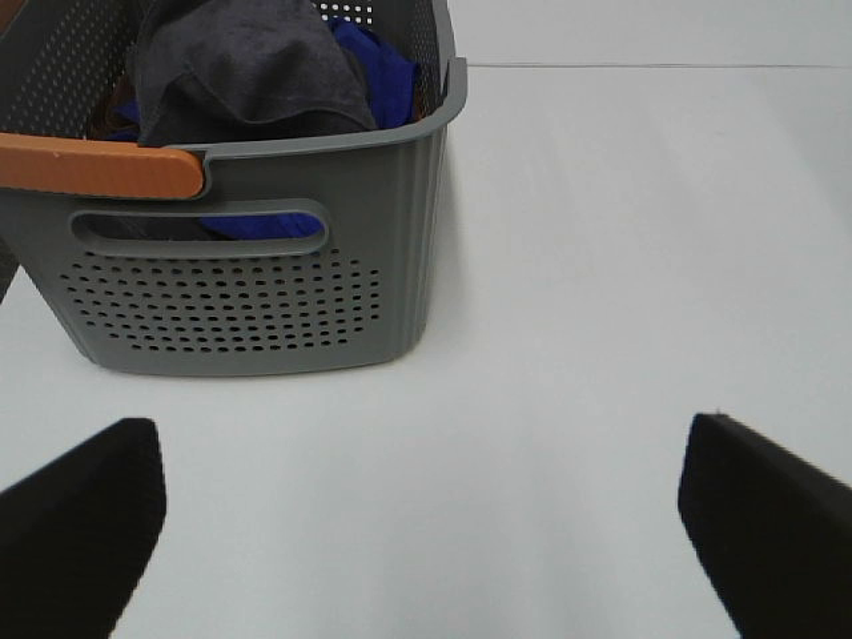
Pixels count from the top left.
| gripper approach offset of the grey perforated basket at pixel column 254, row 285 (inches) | 9.1 |
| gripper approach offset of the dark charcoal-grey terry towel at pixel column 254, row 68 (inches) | 16.0 |
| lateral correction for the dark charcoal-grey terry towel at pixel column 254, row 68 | left |
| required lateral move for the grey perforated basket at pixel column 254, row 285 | left |
